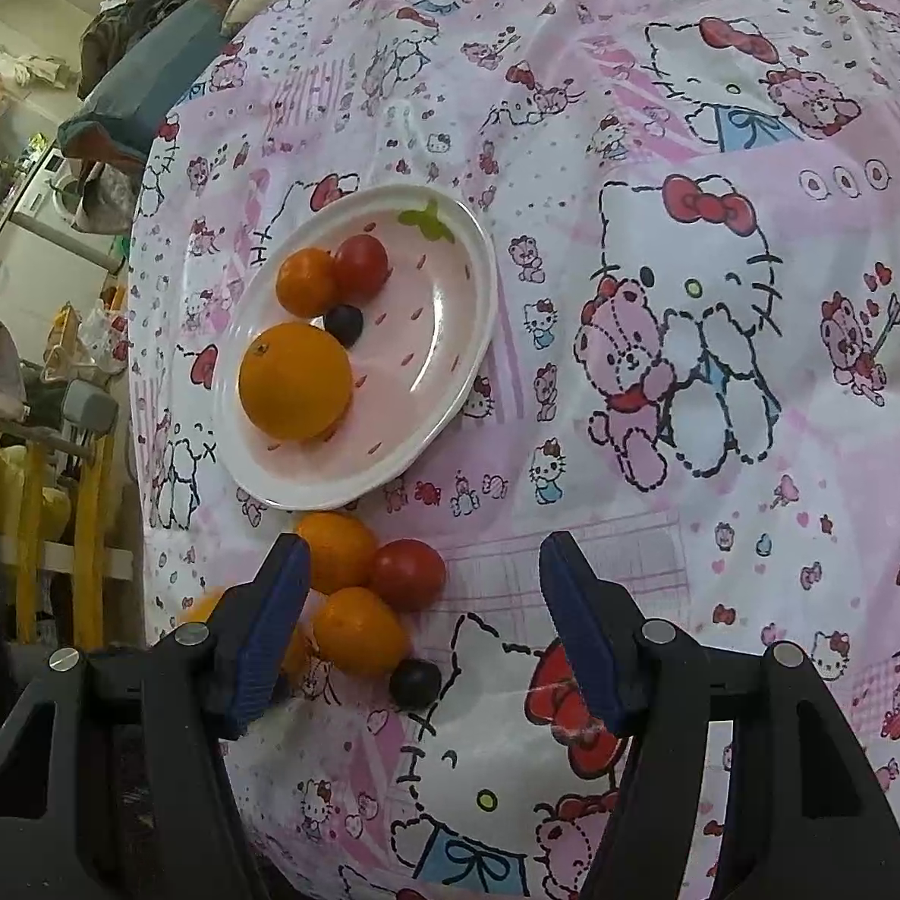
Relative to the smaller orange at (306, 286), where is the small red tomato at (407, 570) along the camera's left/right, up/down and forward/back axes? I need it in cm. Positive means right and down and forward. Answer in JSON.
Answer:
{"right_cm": 6.2, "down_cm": 14.1, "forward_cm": -7.2}
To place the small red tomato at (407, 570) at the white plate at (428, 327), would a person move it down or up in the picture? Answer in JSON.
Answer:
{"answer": "up"}
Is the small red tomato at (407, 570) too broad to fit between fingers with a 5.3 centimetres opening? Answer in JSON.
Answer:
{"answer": false}
